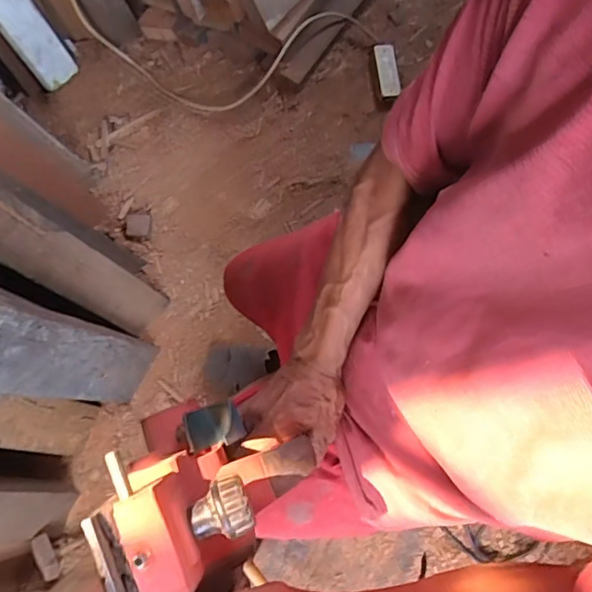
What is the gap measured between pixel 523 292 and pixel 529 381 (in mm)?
55

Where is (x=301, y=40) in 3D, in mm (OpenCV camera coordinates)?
(15, -679, 1421)

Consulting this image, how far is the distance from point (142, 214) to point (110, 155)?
0.20m

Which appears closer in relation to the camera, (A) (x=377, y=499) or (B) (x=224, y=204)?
(A) (x=377, y=499)

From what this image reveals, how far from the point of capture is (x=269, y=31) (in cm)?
134.0

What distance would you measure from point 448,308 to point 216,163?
113.6 cm

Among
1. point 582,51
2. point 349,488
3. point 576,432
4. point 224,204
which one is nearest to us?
point 582,51

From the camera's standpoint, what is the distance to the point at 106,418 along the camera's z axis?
4.069ft

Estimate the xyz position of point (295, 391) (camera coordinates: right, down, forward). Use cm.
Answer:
(0.0, 9.1, 51.2)

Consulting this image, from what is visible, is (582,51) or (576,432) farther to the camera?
(576,432)

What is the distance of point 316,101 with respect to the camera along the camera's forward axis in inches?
57.61

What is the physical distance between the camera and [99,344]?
1077mm

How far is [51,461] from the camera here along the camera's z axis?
1203 millimetres

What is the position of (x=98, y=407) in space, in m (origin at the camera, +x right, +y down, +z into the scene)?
(-0.454, 0.256, 1.227)

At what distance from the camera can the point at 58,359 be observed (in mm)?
982

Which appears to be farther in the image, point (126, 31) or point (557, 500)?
point (126, 31)

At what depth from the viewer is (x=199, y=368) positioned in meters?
1.32

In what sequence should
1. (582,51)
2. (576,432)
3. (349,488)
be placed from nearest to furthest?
(582,51)
(576,432)
(349,488)

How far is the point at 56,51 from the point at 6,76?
0.17m

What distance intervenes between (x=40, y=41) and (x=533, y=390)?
4.944 ft

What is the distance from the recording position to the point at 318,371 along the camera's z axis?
0.52m

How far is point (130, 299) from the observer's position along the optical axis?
1218 mm

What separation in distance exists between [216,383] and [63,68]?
959 mm
